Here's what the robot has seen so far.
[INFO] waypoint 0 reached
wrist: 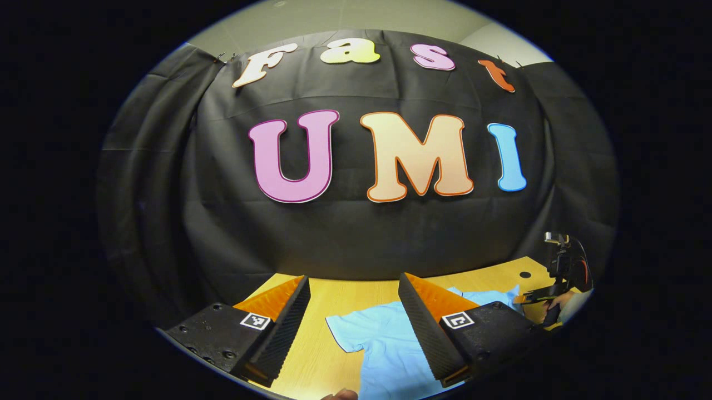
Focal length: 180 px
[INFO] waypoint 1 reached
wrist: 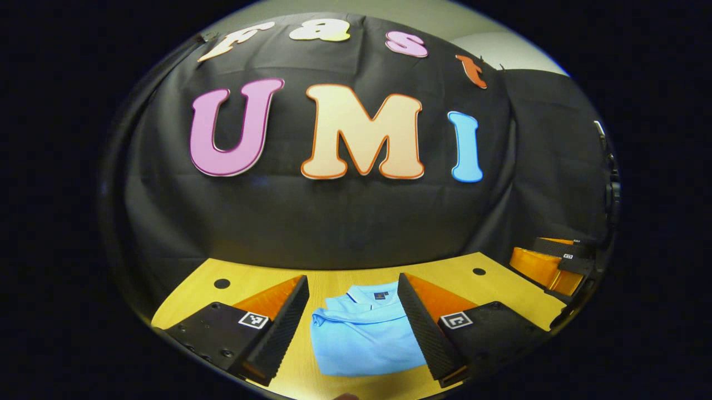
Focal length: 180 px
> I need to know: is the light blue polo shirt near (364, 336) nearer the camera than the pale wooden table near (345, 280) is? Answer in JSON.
{"answer": true}
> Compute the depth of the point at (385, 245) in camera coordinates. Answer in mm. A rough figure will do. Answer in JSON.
{"answer_mm": 508}
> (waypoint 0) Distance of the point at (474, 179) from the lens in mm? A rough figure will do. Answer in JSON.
{"answer_mm": 457}
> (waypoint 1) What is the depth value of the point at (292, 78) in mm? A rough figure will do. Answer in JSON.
{"answer_mm": 350}
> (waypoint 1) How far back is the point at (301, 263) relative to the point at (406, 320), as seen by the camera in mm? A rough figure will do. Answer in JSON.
{"answer_mm": 184}
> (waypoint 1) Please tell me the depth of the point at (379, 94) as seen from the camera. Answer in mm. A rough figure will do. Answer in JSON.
{"answer_mm": 409}
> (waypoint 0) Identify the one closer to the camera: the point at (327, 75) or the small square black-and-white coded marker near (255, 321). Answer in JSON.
{"answer": "small square black-and-white coded marker near (255, 321)"}
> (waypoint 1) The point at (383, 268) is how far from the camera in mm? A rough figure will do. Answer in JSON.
{"answer_mm": 518}
